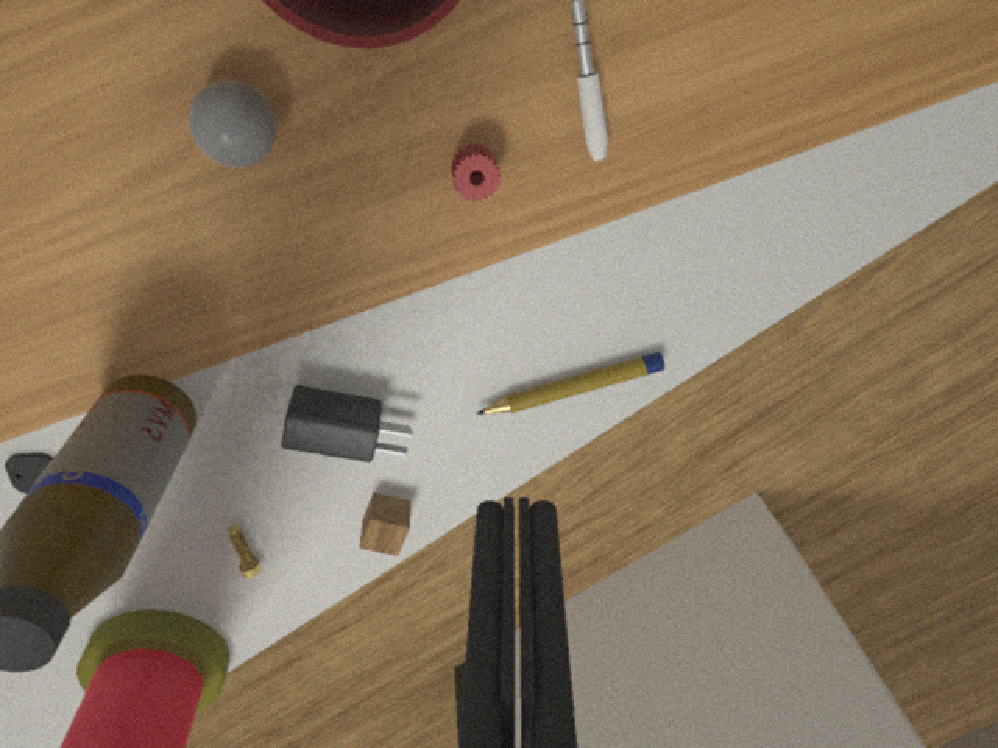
Forward gap along the tool axis between gripper tips and the ball? Measure in centimeters.
Around 18.6 centimetres to go.

Measure the gap from the fingertips to the cube. Measure in centimeters.
approx 28.5 centimetres

Where along the depth axis is the bolt, counting from the camera? Measure in centimeters.
The camera is 40.7 centimetres from the bolt.

Am I supposed to move up or down in my camera frame to point at the plug near 588,84?
The gripper should go up.

Determine the axial distance between the fingertips and the plug near 588,84. Measure in centimeters.
Around 22.6 centimetres to go.

